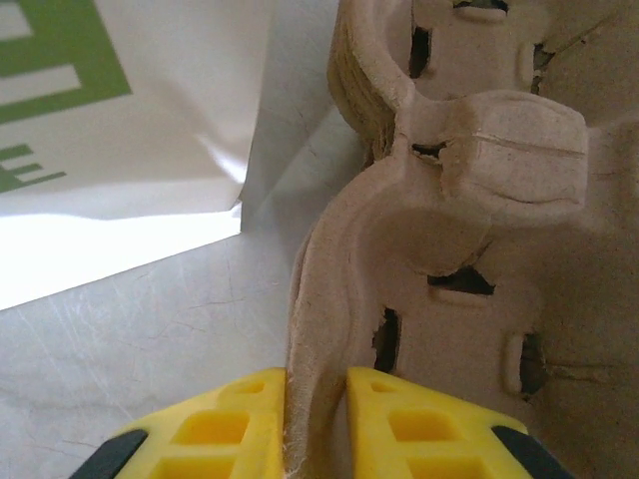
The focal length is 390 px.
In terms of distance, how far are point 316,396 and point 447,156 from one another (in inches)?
2.73

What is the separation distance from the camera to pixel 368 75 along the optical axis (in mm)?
105

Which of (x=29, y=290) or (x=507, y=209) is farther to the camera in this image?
(x=29, y=290)

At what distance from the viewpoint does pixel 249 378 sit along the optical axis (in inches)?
3.27

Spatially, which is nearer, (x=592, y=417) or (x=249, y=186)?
(x=592, y=417)

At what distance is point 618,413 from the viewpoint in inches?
3.81

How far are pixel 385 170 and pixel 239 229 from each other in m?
0.069

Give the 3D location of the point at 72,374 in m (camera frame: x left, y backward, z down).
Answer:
(0.086, -0.138, 0.048)

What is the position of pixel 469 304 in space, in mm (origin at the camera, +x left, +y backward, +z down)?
(-52, -130, 21)

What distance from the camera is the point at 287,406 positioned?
82 mm

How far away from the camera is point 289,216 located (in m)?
0.163

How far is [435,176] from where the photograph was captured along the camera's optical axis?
106 mm

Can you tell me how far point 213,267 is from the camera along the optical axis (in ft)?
0.504

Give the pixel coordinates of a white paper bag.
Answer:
(121, 120)

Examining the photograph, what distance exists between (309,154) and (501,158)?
8.7cm

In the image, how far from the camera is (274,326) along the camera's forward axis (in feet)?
0.504

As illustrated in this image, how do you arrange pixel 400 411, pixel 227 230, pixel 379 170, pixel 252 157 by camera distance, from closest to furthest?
pixel 400 411, pixel 379 170, pixel 227 230, pixel 252 157

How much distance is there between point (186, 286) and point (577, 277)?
0.132 metres
